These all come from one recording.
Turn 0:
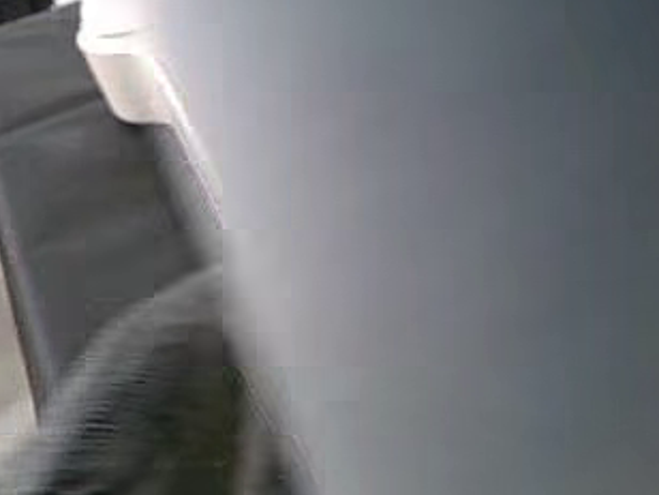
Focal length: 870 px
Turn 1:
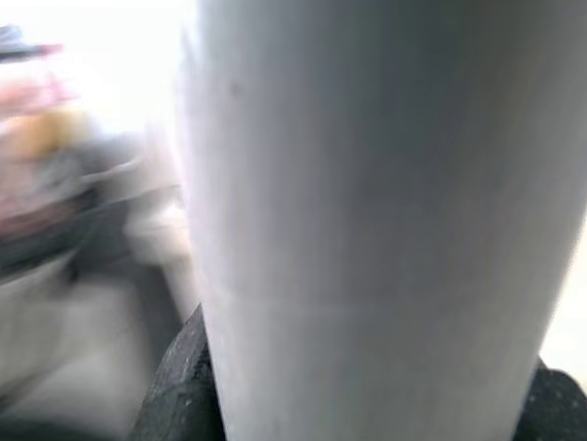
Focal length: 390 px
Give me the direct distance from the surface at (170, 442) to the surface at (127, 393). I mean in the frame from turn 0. 0.005 m.
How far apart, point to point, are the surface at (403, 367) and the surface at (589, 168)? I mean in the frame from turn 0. 0.021 m.
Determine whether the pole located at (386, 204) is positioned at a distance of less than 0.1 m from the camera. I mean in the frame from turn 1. Yep.
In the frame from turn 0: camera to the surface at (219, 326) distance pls 0.078 m.
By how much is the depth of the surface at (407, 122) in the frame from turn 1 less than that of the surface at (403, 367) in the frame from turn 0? 0.021 m.
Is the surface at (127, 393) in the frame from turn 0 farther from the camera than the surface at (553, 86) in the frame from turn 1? Yep.
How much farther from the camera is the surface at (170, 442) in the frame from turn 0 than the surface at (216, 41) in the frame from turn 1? 0.026 m.
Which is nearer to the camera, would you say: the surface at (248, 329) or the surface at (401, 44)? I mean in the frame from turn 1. The surface at (401, 44).
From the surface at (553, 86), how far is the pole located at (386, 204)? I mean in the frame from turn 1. 0.021 m.
